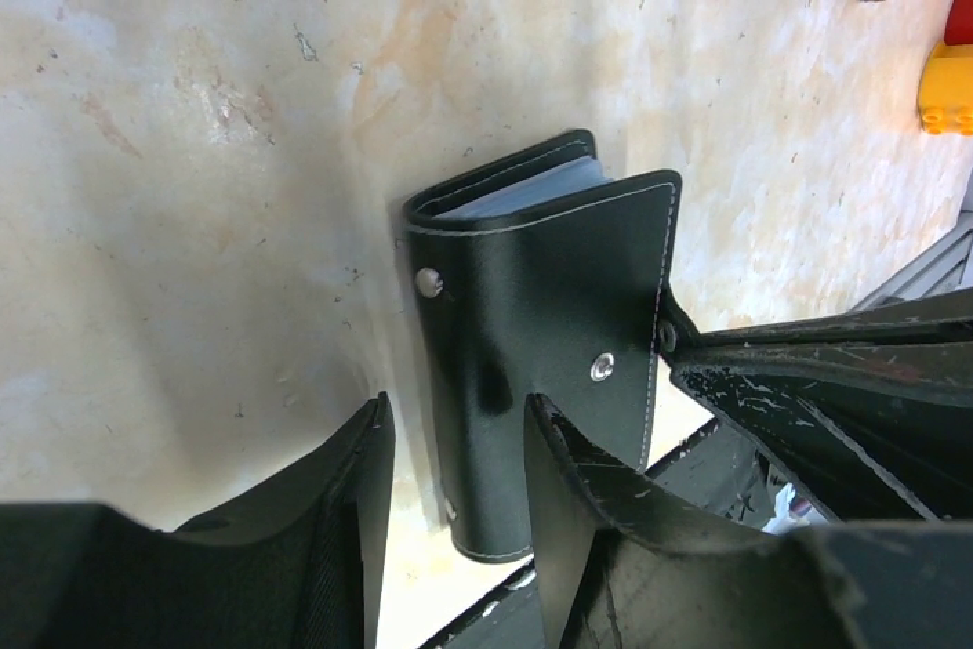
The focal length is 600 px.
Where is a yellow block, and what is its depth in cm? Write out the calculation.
Position in the image: (965, 89)
Edge pixels: (964, 46), (969, 134)
Size in the image = √((969 - 964)² + (134 - 46)²) = 88 px
Real size ≈ 5.0 cm
Distance = focal length × real size / size in the image = 600 × 5.0 / 88 = 34.1 cm
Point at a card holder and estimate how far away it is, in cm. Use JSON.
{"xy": [538, 276], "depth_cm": 14.2}
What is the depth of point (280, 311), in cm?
12.7
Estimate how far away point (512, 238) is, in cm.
13.3
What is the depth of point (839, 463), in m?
0.14
